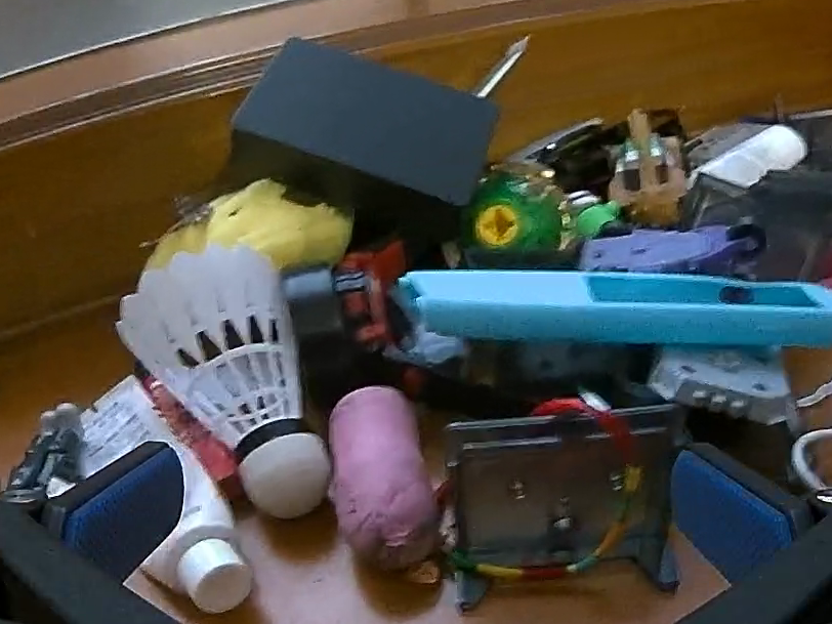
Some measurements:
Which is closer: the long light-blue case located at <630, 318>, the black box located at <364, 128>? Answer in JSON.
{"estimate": "long light-blue case"}
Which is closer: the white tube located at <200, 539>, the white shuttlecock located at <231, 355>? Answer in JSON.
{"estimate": "white tube"}
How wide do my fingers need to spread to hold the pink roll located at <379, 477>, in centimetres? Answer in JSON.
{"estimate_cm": 2.8}
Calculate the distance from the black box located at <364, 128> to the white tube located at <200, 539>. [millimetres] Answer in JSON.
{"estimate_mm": 161}
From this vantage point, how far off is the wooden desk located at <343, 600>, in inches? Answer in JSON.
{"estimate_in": 7.9}
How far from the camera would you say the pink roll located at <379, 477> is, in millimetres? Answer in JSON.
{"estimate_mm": 208}
